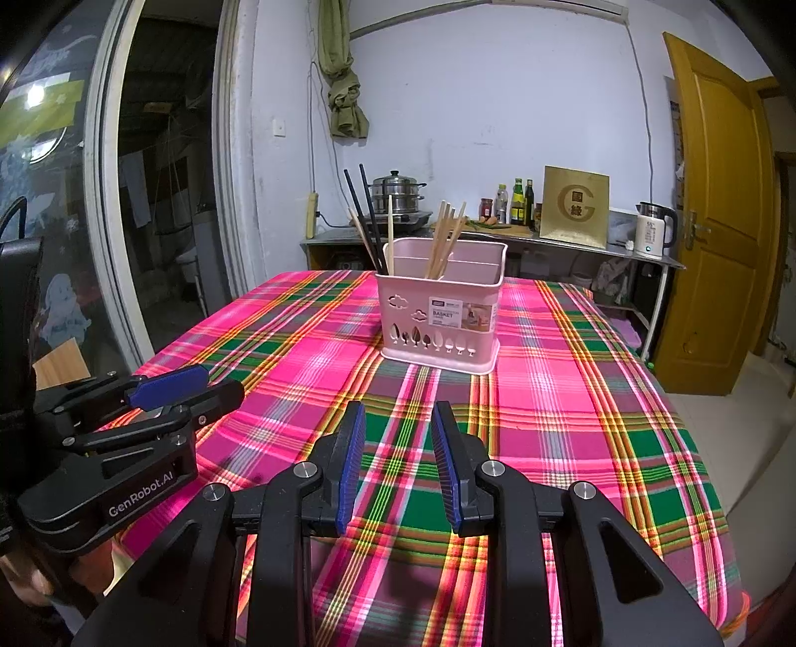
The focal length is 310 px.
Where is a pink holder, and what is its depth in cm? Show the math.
Location: (441, 324)
Edges: (379, 299), (497, 309)
Span in the image = √((497 − 379)² + (309 − 299)²) = 118 px
Actual span ≈ 13.7 cm
Depth = focal length × actual span / span in the image = 310 × 13.7 / 118 = 36.0 cm
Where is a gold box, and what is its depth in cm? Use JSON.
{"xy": [576, 196], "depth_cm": 96.3}
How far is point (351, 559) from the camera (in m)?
0.16
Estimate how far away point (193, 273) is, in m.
2.09
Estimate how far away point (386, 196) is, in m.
1.36
